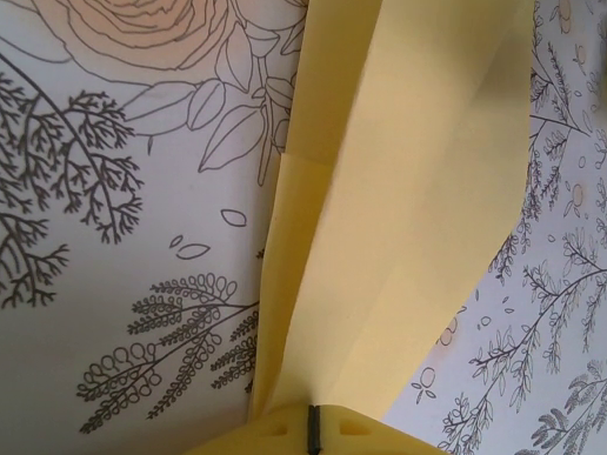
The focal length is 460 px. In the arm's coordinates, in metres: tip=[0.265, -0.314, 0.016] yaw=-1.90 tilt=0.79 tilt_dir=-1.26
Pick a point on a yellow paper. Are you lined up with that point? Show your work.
Yellow paper: at (424, 194)
Going straight down, the gripper lands at: (301, 423)
Error right in the image ≈ 0.034 m
Error up in the image ≈ 0.050 m
Image right, in the arm's axes = (cos(yaw), sin(yaw)) = (cos(-1.90), sin(-1.90)) = (-0.323, -0.946)
Image up, in the arm's axes = (-sin(yaw), cos(yaw)) = (0.946, -0.323)
Move = error right · image right + error up · image up = 0.034 · (-0.323, -0.946) + 0.050 · (0.946, -0.323) = (0.036, -0.048) m
Target = tip + move = (0.265, -0.314) + (0.036, -0.048) = (0.301, -0.362) m
Distance to move = √(0.036² + (-0.048)²) = 0.060 m
Lined up (within 0.02 m)? 0.060 ≥ 0.02, so no
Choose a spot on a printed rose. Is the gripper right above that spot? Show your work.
Printed rose: at (149, 31)
Going straight down, the gripper lands at: (301, 423)
Error right in the image ≈ -0.031 m
Error up in the image ≈ 0.073 m
Image right, in the arm's axes = (cos(yaw), sin(yaw)) = (cos(-1.90), sin(-1.90)) = (-0.323, -0.946)
Image up, in the arm's axes = (-sin(yaw), cos(yaw)) = (0.946, -0.323)
Move = error right · image right + error up · image up = -0.031 · (-0.323, -0.946) + 0.073 · (0.946, -0.323) = (0.079, 0.006) m
Target = tip + move = (0.265, -0.314) + (0.079, 0.006) = (0.344, -0.308) m
Distance to move = √(0.079² + 0.006²) = 0.079 m
Lined up (within 0.02 m)? 0.079 ≥ 0.02, so no
